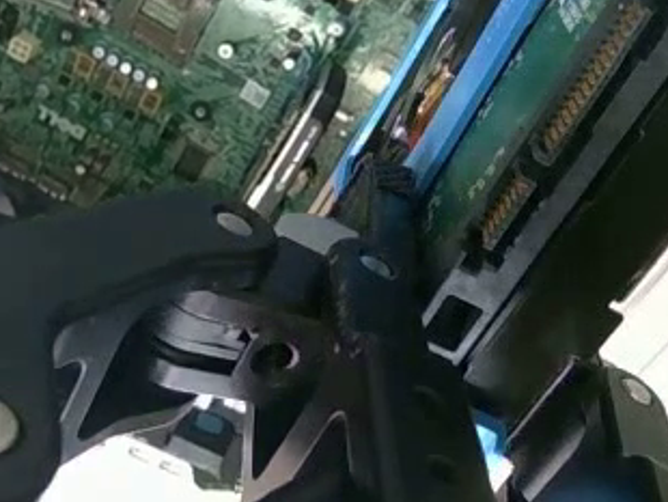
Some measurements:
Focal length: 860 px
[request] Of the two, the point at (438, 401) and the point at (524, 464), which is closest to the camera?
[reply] point at (438, 401)
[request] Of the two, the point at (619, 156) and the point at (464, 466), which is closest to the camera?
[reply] point at (464, 466)
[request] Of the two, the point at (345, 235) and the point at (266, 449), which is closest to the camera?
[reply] point at (266, 449)
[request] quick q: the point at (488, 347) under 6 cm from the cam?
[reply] no
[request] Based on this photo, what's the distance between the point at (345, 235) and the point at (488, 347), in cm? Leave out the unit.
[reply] 2.8
